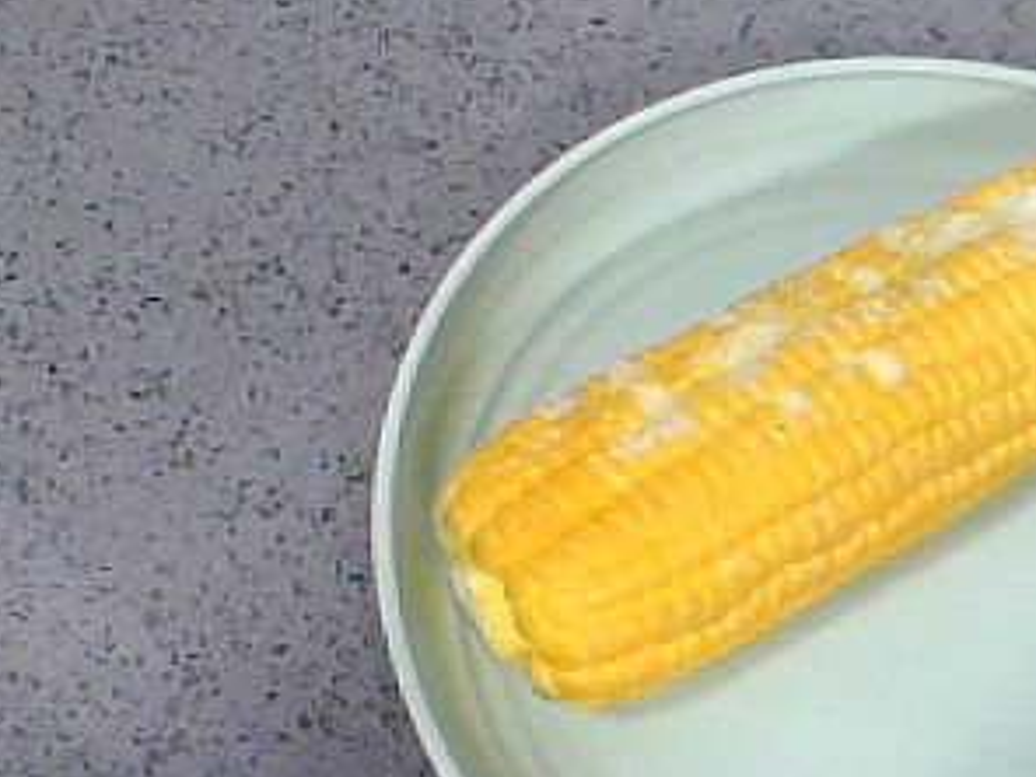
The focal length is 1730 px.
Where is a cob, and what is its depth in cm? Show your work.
Location: (897, 379)
Edge pixels: (849, 247), (988, 494)
Size in the image = √((988 - 849)² + (494 - 247)²) = 283 px
True size ≈ 4.6 cm
Depth = focal length · true size / size in the image = 1730 · 4.6 / 283 = 28.1 cm
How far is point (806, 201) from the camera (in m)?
0.328
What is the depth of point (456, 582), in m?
0.280
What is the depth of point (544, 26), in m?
0.360
